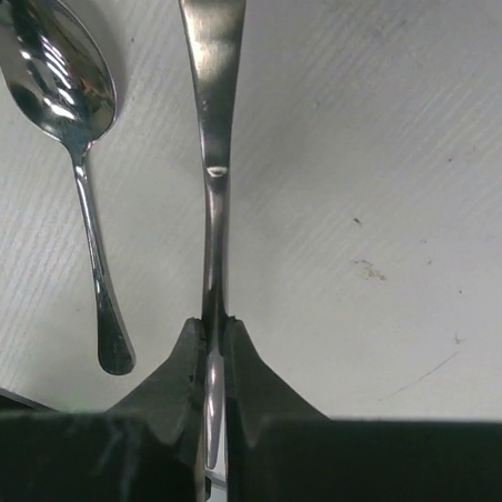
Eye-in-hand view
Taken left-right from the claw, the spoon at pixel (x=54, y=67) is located 48 millimetres left.
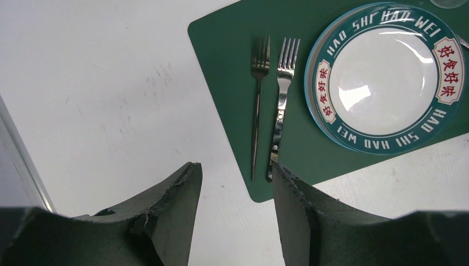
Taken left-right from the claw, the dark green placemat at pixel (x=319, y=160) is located 130 millimetres right.
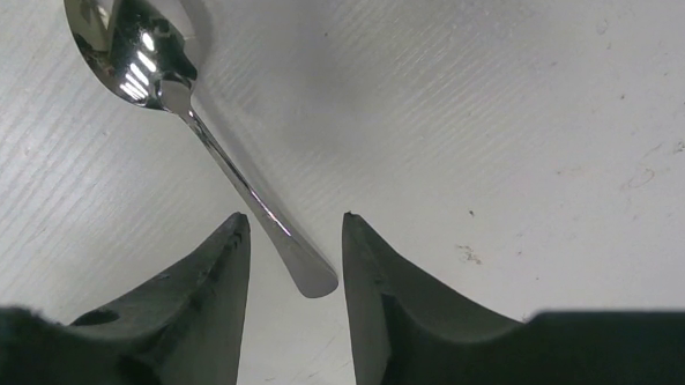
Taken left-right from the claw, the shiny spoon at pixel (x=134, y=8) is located 49 millimetres left.
